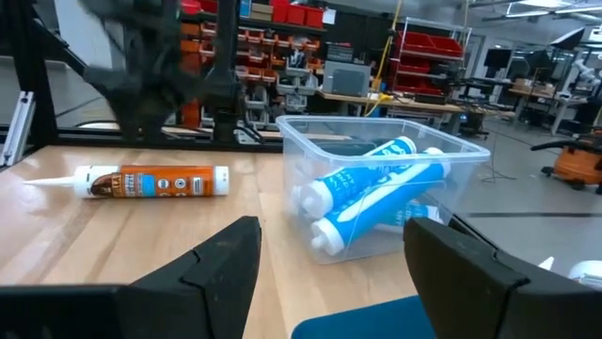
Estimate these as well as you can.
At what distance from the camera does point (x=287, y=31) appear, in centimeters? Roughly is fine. 218
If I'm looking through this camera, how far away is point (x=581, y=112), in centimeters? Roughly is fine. 446
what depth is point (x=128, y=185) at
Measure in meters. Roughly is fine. 0.45
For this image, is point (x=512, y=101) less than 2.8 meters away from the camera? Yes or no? No.
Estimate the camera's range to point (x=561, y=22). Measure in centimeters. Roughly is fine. 452
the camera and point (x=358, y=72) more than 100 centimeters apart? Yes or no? Yes.
